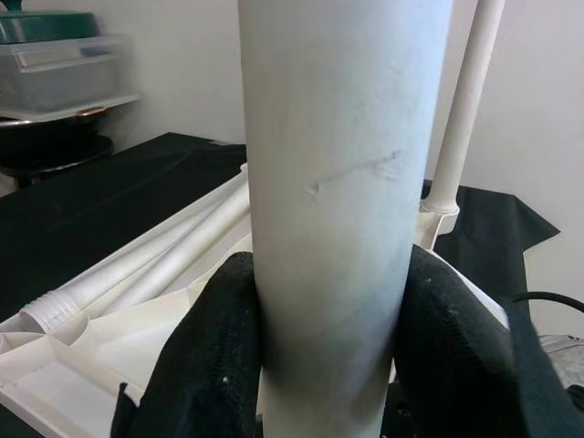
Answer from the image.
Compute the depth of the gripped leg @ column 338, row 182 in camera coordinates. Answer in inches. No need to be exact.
about 2 inches
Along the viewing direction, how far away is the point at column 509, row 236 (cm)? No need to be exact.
about 56 centimetres
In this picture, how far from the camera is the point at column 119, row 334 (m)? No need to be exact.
about 0.34 metres
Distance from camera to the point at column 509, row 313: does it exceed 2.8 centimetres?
yes
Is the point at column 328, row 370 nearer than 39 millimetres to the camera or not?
no
